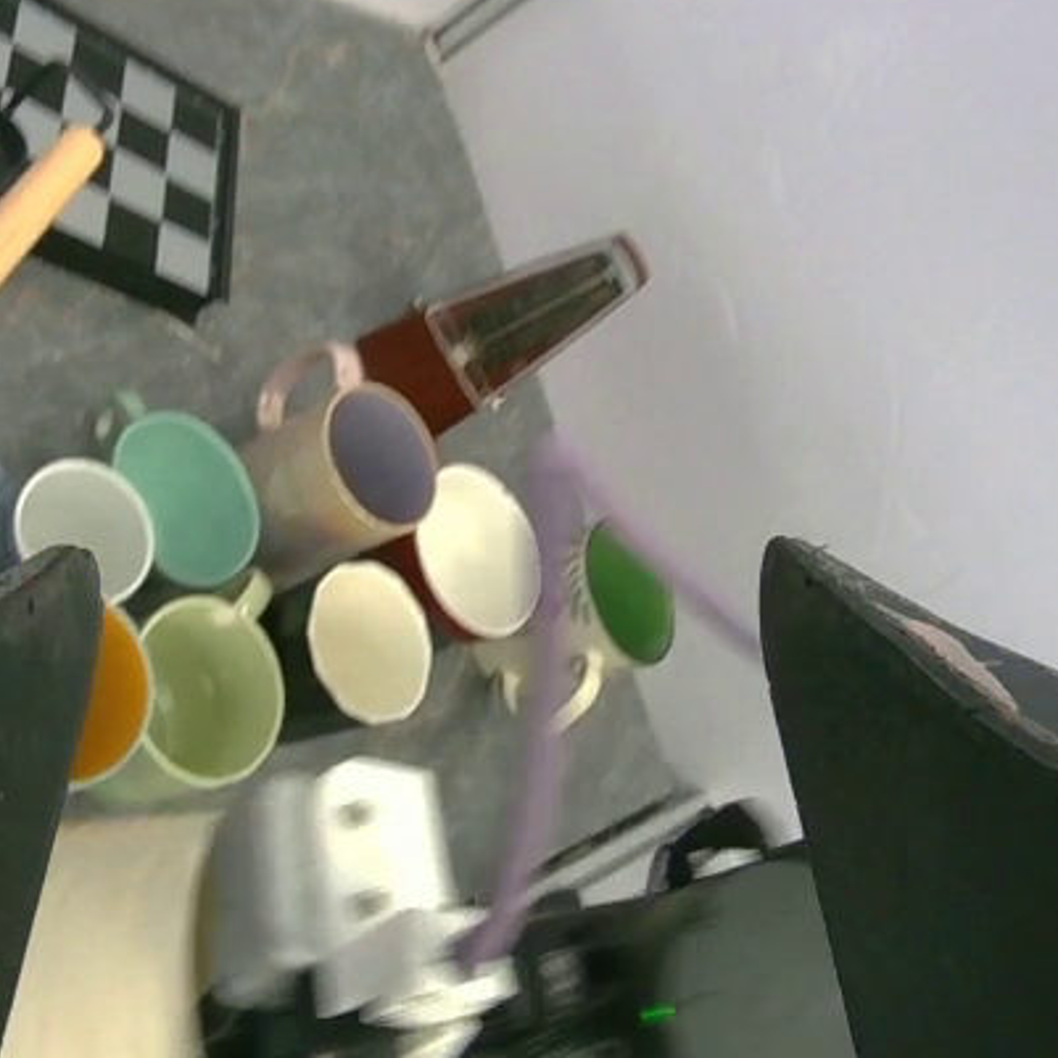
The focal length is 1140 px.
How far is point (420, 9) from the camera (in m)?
1.045
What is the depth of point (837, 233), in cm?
86.5
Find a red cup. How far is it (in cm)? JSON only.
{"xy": [465, 558], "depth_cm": 75.7}
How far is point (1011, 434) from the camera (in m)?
0.790
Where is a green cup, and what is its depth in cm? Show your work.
Position in the image: (170, 449)
Opposite edges: (149, 409), (229, 579)
Size in pixels = sqrt((229 - 149)**2 + (579 - 409)**2) = 188 px
True size ~ 9.9 cm
Depth = focal length * true size / size in pixels = 1140 * 9.9 / 188 = 60.0 cm
